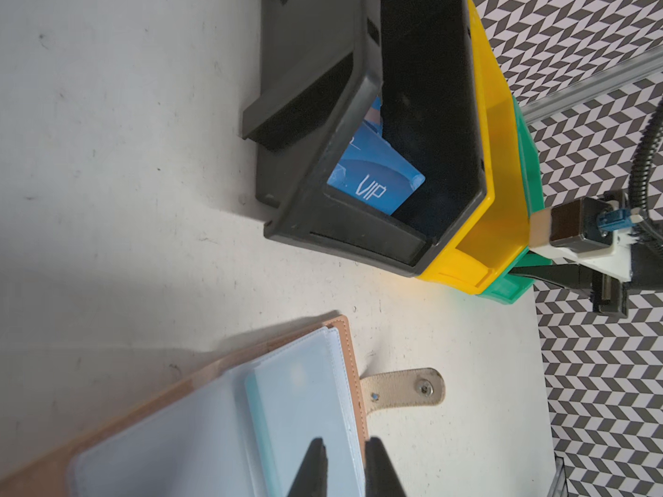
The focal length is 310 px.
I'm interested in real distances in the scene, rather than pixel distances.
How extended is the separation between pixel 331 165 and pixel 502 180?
246mm

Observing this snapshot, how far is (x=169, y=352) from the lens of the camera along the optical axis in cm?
11.5

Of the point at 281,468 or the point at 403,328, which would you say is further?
the point at 403,328

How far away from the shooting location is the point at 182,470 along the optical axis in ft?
0.361

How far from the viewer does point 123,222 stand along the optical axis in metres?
0.111

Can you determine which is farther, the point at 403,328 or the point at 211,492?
the point at 403,328

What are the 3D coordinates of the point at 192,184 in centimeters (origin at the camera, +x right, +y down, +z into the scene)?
(-5.8, -2.5, 13.3)

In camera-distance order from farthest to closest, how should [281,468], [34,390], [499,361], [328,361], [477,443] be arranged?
[499,361] > [477,443] > [328,361] > [281,468] > [34,390]

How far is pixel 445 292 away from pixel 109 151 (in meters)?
0.300

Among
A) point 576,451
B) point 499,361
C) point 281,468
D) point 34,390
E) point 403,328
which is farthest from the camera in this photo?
point 576,451

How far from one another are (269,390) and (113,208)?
9.1 centimetres

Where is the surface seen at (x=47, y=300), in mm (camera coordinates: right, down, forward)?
(-84, 15, 92)

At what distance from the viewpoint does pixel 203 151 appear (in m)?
0.140

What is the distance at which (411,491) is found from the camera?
218 mm

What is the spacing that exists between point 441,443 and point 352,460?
13.3 centimetres

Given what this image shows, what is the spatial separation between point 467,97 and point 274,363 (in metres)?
0.191

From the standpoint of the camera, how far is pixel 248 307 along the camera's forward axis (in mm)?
143

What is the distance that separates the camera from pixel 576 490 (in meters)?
0.632

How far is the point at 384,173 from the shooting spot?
0.578ft

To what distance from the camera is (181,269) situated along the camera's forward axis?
0.403 ft

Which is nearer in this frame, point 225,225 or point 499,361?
point 225,225

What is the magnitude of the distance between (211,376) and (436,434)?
0.725 ft

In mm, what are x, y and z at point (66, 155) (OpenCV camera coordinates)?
(-85, -27, 102)
